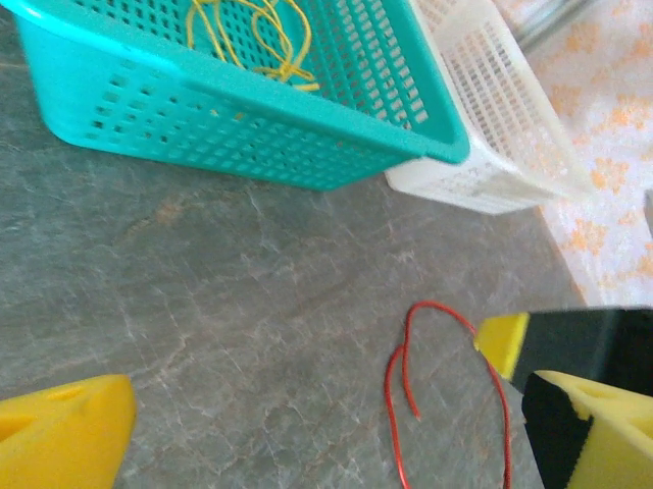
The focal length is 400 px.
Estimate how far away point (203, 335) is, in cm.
21.1
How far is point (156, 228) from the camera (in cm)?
22.1
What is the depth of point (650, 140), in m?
0.55
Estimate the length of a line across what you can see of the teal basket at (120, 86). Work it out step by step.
True span ≈ 24.1 cm
Opposite edges: (37, 95), (449, 95)
Apparent span = 449 - 37 = 412 px
